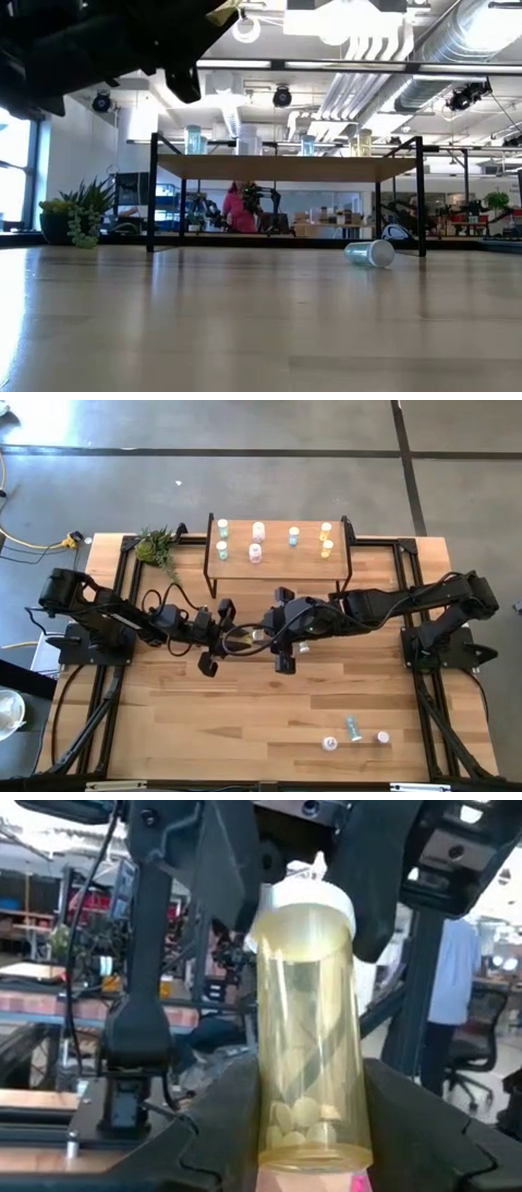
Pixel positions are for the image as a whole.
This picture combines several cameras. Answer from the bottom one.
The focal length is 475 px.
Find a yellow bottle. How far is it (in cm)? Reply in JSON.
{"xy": [306, 1047], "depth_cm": 9.6}
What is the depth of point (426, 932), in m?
0.61
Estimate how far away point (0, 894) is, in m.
4.52
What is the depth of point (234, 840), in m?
0.13
